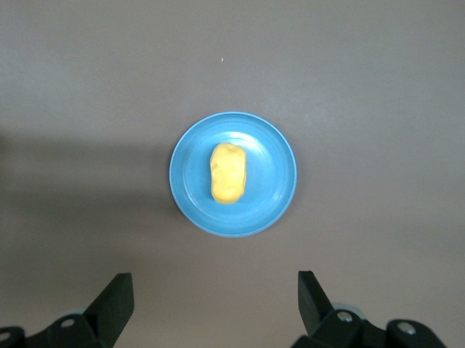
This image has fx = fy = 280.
### If someone wrote a plus sign in front of their answer for the length of the yellow potato minus the length of the blue plate at (x=272, y=168), did they err?
yes

### If the yellow potato and the blue plate at (x=272, y=168) were each packed in a box cut exactly to size, which box would the blue plate at (x=272, y=168) go into, the bigger box or the smaller box?
the bigger box

